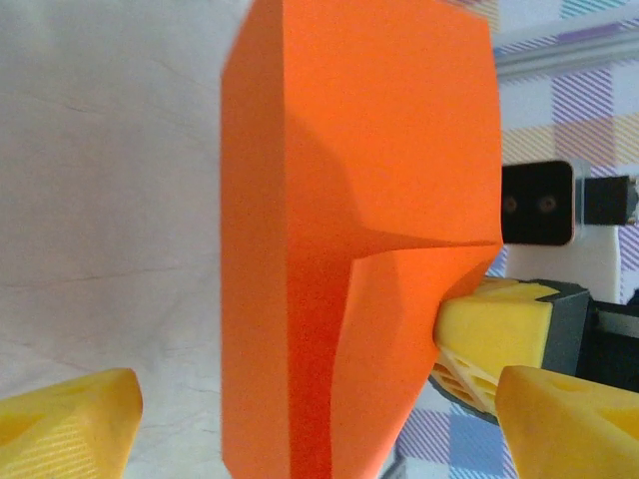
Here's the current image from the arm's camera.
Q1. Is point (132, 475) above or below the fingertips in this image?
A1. In the image, point (132, 475) is below the fingertips.

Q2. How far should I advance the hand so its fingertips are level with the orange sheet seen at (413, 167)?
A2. 49 millimetres.

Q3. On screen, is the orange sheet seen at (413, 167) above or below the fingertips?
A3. The orange sheet seen at (413, 167) appears above the fingertips in the 2D image.

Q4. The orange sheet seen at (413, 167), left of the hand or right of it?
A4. I'm going with right.

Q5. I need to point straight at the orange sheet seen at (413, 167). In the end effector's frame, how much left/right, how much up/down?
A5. Go 30 millimetres to the right and 40 millimetres up.

